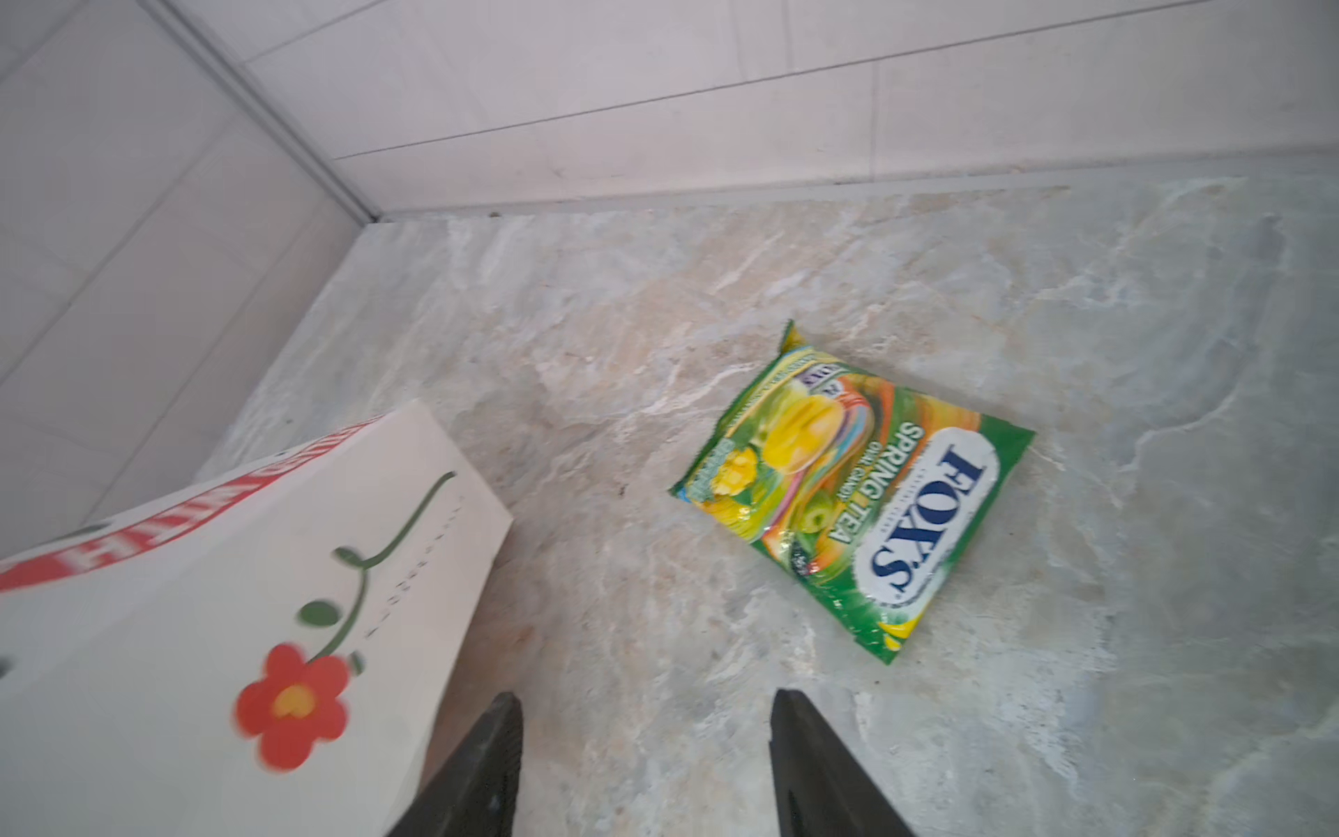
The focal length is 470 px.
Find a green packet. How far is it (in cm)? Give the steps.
Position in the image: (848, 472)
Edges: (785, 569), (910, 389)
Size in the image = sqrt((910 - 785)**2 + (569 - 389)**2) = 219 px
Real size ~ 11.8 cm
Distance = focal length * real size / size in the image = 470 * 11.8 / 219 = 25.3 cm
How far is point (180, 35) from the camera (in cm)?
54.8
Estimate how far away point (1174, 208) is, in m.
0.282
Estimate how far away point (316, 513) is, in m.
0.214
